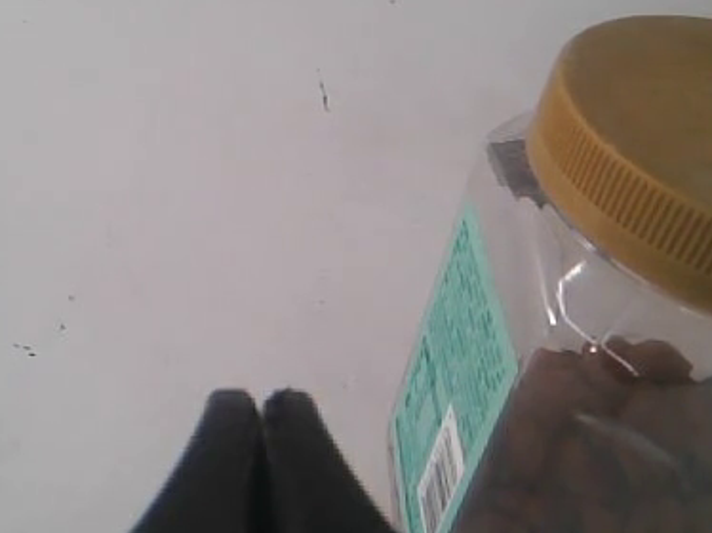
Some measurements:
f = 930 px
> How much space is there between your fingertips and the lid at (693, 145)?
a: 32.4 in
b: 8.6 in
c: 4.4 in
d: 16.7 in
c
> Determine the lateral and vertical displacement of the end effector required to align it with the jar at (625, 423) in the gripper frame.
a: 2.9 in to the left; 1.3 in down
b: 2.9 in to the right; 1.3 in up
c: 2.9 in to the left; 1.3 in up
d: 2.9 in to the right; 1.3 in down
d
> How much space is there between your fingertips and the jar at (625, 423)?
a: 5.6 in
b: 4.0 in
b
